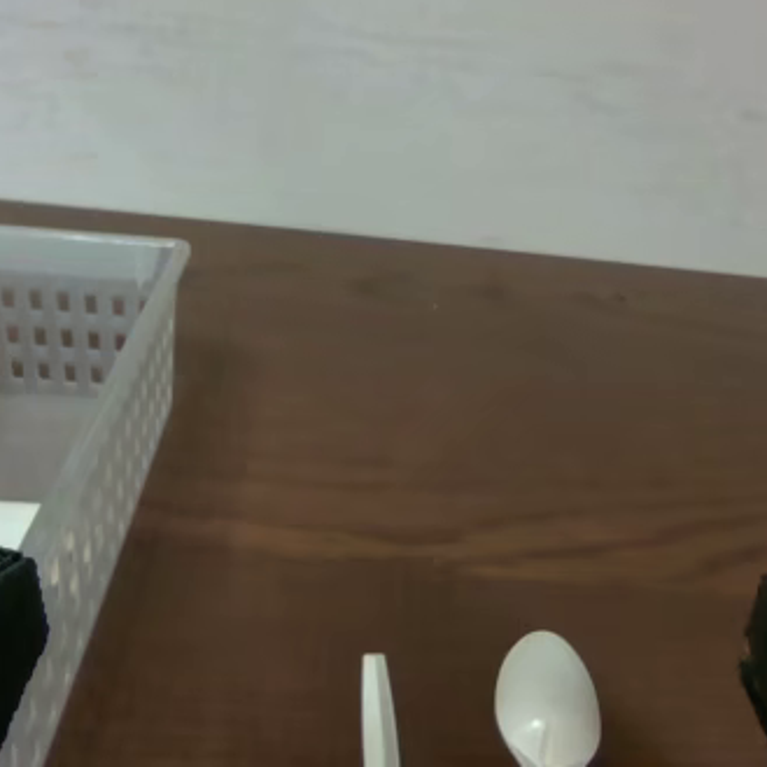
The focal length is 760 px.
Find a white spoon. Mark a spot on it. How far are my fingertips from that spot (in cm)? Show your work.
Where the fingertips would meet: pixel (387, 622), depth ~ 9.5 cm
White spoon: pixel (544, 688), depth ~ 27.5 cm
Forward = object depth - fingertip depth = 27.5 - 9.5 = 18.0 cm
Right of the fingertips ~ 5.7 cm
Down from the fingertips ~ 9.1 cm
Total distance = sqrt(forward**2 + right**2 + down**2) = sqrt(18.0**2 + 5.7**2 + 9.1**2) = 21.0 cm
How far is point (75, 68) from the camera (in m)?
0.55
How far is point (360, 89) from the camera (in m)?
0.56
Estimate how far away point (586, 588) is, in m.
0.32
